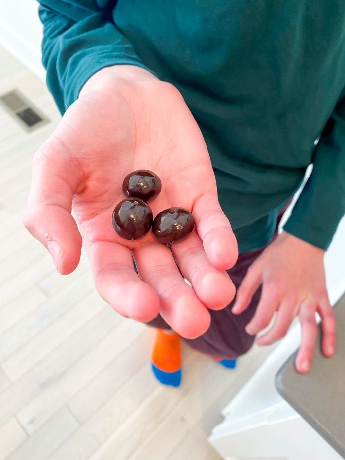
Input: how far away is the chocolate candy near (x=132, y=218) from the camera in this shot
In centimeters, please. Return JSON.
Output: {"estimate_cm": 21.8}
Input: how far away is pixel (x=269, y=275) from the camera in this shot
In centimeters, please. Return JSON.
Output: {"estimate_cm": 28.6}
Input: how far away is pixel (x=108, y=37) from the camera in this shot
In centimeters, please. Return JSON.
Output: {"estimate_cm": 24.9}
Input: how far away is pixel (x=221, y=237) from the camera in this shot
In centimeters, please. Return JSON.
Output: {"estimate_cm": 19.3}
